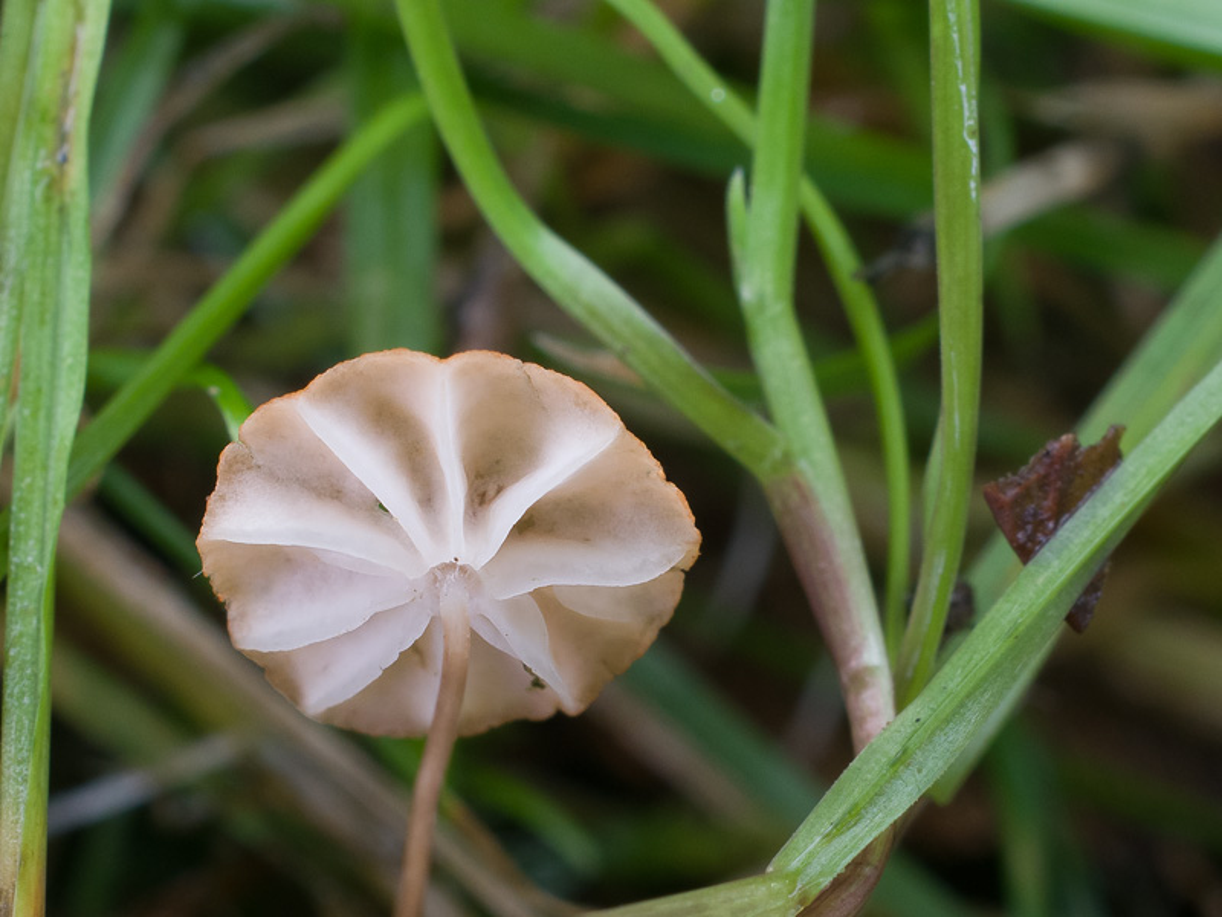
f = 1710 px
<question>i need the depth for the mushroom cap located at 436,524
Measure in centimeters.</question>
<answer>About 3.8 cm from the camera.</answer>
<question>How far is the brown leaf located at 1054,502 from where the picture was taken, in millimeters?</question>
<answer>It's 41 mm away.</answer>
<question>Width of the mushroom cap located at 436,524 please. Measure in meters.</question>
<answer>0.011 m or so.</answer>
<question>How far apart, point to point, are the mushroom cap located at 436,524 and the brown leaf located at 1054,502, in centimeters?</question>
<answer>They're about 1.5 cm apart.</answer>
